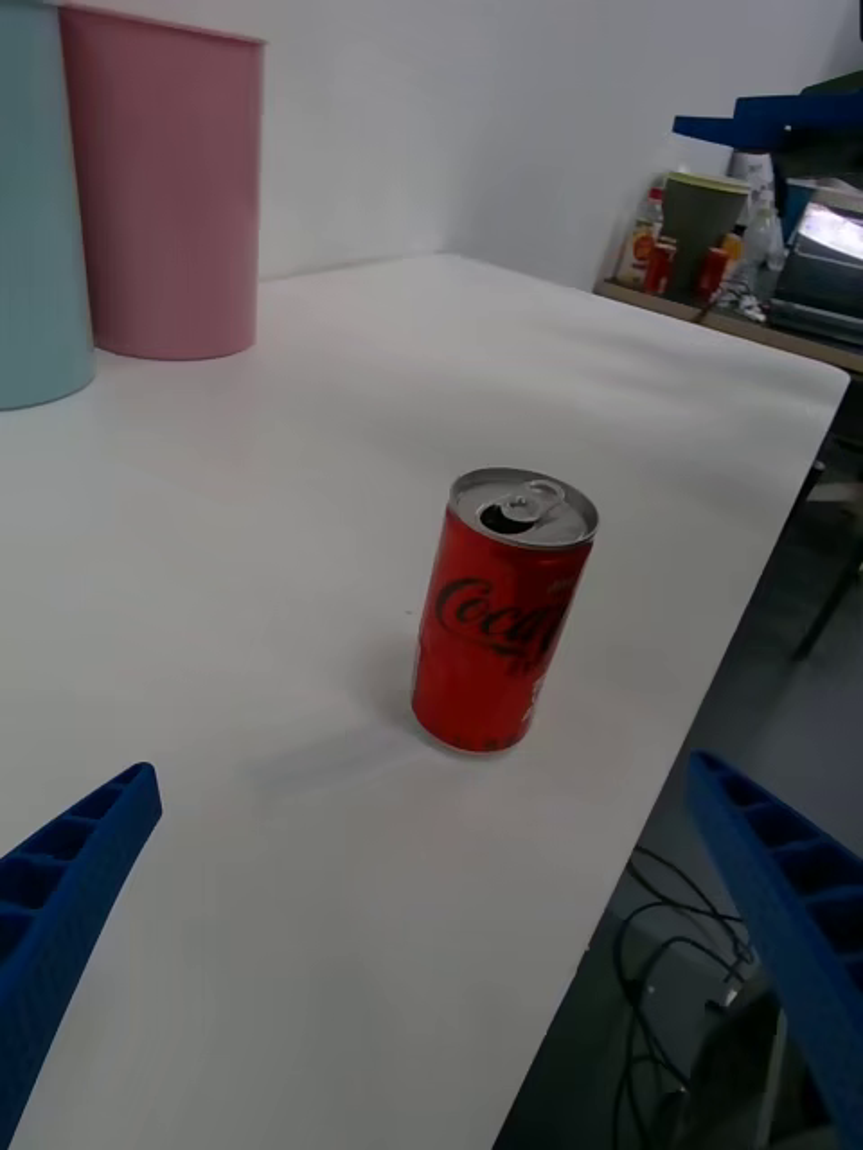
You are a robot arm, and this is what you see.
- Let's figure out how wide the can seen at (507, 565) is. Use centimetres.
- ~4.8 cm
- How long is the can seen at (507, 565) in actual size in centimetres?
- ~10.8 cm
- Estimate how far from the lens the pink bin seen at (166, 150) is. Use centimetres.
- ~48.4 cm
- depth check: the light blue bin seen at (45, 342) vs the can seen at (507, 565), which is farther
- the light blue bin
